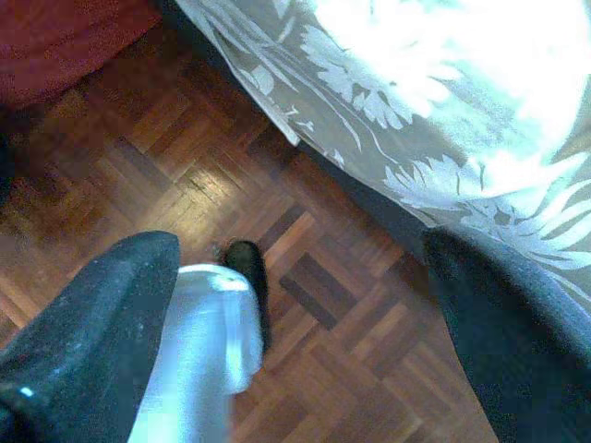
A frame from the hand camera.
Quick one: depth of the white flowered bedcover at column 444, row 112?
21.0 cm

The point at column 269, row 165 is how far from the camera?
65.7 cm

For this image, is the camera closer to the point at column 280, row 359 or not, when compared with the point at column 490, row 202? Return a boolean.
false

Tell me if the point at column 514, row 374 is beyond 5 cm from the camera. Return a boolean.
true

